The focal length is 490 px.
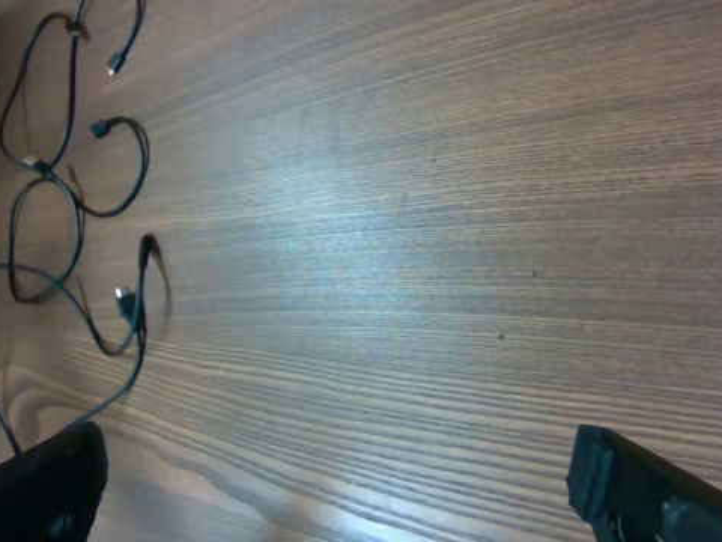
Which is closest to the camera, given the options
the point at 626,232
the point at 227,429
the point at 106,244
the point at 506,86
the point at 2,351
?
the point at 626,232

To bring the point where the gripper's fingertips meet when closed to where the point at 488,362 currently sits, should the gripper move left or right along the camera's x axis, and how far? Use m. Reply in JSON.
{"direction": "right", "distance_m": 0.091}

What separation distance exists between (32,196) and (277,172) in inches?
17.38

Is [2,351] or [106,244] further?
[2,351]

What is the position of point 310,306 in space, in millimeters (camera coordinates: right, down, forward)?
(-43, 30, 419)

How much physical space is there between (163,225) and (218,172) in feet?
0.31

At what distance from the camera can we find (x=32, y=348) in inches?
25.04

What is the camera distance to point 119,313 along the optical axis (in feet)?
1.80

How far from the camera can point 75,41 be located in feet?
2.10

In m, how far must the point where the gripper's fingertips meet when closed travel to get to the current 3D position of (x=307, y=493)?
0.35

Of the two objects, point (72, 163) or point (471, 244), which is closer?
point (471, 244)

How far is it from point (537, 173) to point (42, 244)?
24.84 inches

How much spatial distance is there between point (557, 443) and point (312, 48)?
0.38 meters

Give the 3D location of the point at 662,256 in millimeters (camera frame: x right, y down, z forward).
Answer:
(181, -9, 296)

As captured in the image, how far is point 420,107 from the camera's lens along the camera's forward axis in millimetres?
382

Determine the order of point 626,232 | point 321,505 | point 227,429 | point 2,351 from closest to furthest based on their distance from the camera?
1. point 626,232
2. point 321,505
3. point 227,429
4. point 2,351

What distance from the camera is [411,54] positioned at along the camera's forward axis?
0.39 meters

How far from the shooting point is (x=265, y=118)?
46.0cm

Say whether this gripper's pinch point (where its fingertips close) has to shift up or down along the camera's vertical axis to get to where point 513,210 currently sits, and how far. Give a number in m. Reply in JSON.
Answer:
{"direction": "up", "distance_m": 0.077}

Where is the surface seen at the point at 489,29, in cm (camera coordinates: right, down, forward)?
(9.4, -17.7, 35.9)

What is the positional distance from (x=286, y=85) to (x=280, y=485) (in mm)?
360

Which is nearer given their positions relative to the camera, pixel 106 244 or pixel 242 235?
pixel 242 235

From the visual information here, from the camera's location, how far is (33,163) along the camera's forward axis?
655 mm

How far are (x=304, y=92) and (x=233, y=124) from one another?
0.09m

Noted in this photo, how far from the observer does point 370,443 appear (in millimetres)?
382

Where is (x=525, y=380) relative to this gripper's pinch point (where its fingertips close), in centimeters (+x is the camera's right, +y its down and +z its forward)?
(11.3, 3.8, 23.4)

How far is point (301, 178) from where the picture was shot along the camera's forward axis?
0.43 meters
